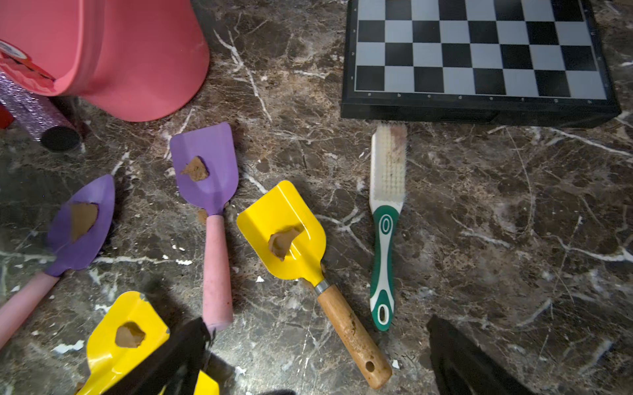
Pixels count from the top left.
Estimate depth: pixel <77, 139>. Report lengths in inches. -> Looking through the camera, pixel <77, 139> is about 11.0 inches away.
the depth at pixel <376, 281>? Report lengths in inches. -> The distance between the lens and pixel <376, 281> is 8.5 inches.
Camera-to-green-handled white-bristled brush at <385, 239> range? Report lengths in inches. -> The green-handled white-bristled brush at <385, 239> appears at a camera distance of 8.8 inches.
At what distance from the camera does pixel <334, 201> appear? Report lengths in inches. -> Measured from the camera, pixel <334, 201> is 9.8 inches away.
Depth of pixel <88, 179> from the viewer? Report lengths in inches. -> Measured from the camera, pixel <88, 179> is 10.8 inches away.
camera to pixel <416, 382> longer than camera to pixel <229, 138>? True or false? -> false
